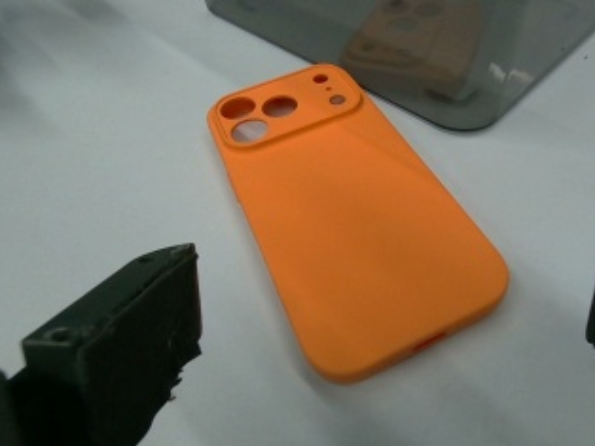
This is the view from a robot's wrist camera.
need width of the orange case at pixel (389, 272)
About 74 millimetres.

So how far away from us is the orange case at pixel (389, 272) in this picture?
About 141 millimetres.

